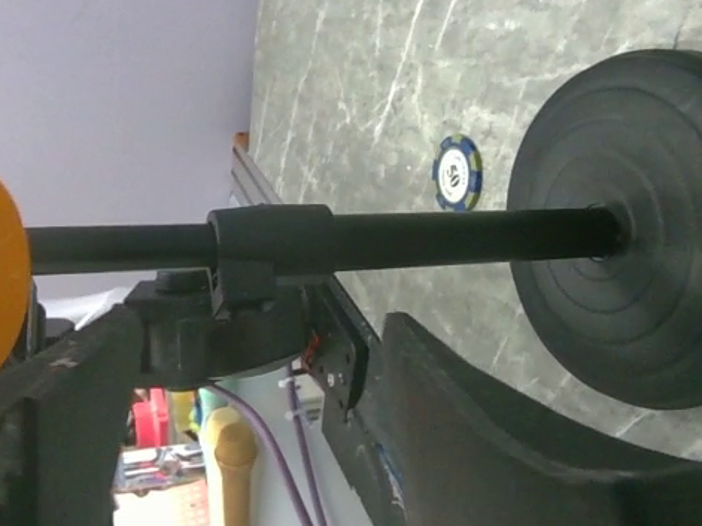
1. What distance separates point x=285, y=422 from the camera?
About 614 millimetres
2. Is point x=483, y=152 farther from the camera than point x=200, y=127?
No
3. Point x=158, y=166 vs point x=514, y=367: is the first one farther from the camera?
Yes
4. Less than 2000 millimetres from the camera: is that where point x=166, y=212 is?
Yes
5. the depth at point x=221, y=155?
About 738 millimetres
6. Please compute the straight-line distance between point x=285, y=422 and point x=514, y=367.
About 358 millimetres
